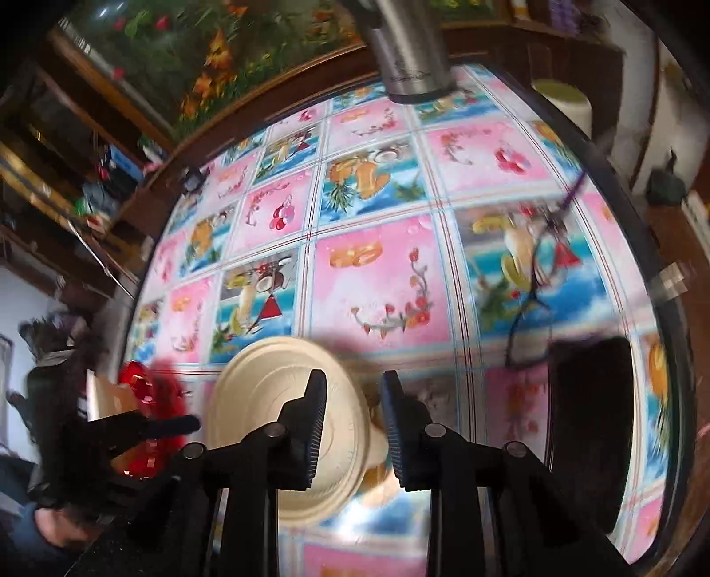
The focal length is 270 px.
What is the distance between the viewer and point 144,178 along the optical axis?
3.554 ft

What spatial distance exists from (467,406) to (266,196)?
1.217 feet

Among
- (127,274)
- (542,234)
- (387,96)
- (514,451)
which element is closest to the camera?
(514,451)

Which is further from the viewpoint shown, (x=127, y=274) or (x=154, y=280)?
(x=127, y=274)

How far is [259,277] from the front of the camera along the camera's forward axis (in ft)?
0.995

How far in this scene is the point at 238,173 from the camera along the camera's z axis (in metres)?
0.459

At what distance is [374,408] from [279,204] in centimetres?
28.9

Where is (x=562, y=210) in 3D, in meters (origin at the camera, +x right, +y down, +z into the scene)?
(0.201, -0.091, 0.188)

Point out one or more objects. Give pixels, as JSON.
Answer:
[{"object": "steel kettle", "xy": [408, 53]}, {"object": "black phone", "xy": [590, 422]}]

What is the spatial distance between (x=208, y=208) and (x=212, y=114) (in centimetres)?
100.4

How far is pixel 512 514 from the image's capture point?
0.044 metres

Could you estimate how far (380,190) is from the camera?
283 mm

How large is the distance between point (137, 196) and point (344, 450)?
171.0 centimetres

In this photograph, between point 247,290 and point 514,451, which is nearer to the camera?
point 514,451

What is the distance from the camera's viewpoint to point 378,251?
25.1 centimetres

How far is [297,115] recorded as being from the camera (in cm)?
46.6

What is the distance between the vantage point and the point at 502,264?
19.8 centimetres

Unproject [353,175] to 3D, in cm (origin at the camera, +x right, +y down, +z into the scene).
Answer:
(0.3, -16.2, 31.2)
